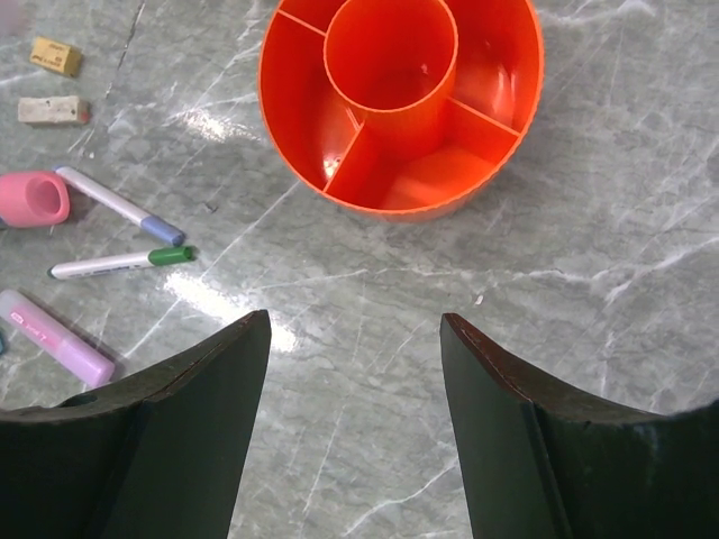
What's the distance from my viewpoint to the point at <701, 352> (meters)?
~0.291 meters
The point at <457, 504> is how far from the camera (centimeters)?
~31.3 centimeters
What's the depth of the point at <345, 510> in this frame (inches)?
~12.8 inches
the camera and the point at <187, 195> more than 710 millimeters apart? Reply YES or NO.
NO
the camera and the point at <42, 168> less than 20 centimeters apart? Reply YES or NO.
NO
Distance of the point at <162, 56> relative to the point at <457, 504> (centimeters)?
~41.1 centimeters
